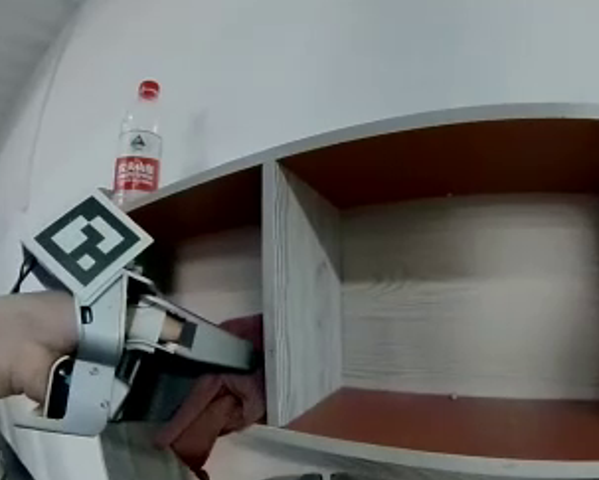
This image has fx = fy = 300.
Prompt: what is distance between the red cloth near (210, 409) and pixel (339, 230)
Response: 22.8 cm

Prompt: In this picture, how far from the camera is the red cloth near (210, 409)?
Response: 21.3 cm

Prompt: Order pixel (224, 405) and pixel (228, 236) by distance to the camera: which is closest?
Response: pixel (224, 405)

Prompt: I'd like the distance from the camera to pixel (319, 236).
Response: 29.2 cm

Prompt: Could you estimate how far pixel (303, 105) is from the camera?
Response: 40.1 cm

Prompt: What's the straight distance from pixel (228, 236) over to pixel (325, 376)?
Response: 24.1 cm

